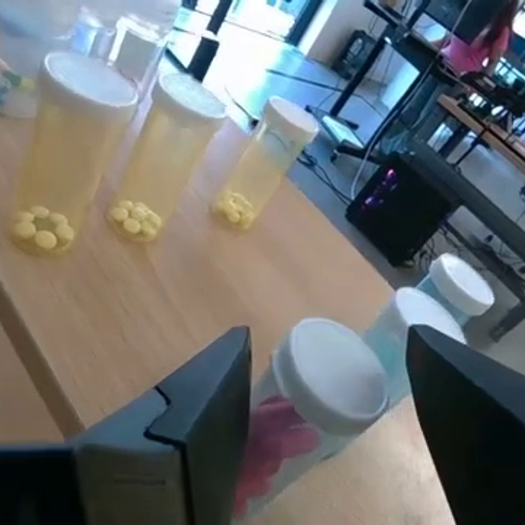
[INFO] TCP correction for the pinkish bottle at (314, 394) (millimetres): left: 6, down: 2
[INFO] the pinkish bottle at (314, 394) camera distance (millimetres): 94
